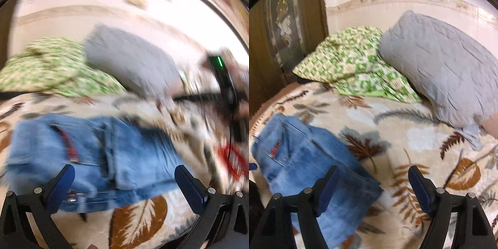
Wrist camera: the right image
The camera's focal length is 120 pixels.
Of the two, the green checked pillow at x=355, y=63 and the blanket at x=428, y=145, which one is farther back? green checked pillow
Of the two, the surface at x=369, y=157 and the pants at x=309, y=165, which one is farther back? surface at x=369, y=157
Of the two, the surface at x=341, y=90 and the grey pillow at x=444, y=70, which one is farther back? surface at x=341, y=90
Of the two, the surface at x=370, y=72 and the surface at x=418, y=119, which one is farther back? surface at x=370, y=72
